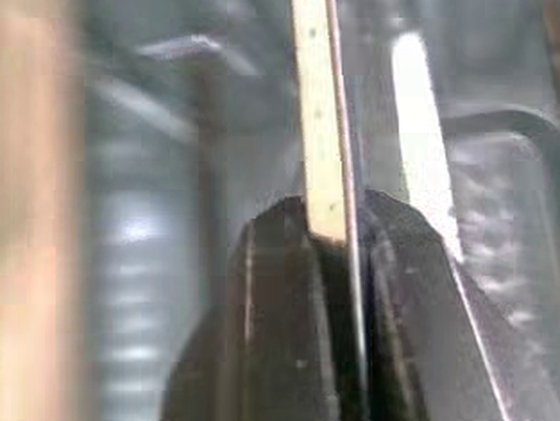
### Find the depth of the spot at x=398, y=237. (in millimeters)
73 millimeters

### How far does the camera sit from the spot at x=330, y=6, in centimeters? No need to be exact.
8 centimeters

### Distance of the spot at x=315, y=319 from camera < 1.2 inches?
nope

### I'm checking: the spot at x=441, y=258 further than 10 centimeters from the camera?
nope

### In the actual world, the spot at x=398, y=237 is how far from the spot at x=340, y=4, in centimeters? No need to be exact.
3 centimeters

